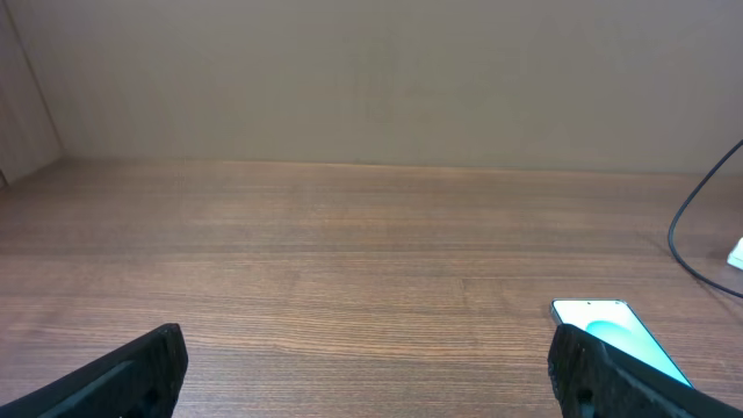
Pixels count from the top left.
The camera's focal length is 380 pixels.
**Question for the scene: gripper goes 100 millimeters ahead in its facing direction — is the phone still beyond it? Return a boolean.**
True

**Do I correct left or right to get aligned with the phone?**
Right

